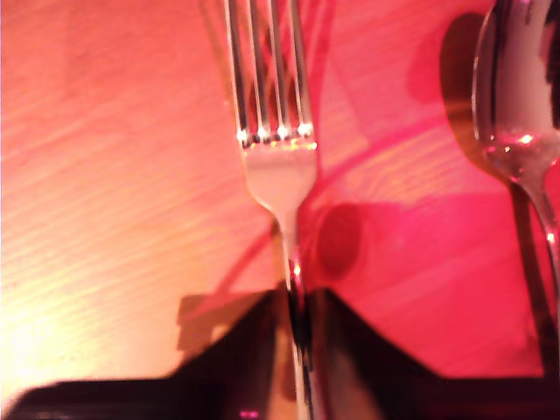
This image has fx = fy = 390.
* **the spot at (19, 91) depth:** 0.145 meters
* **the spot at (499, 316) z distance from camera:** 0.143 meters
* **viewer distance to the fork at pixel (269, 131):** 0.143 meters
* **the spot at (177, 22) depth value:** 0.145 meters
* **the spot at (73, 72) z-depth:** 0.145 meters
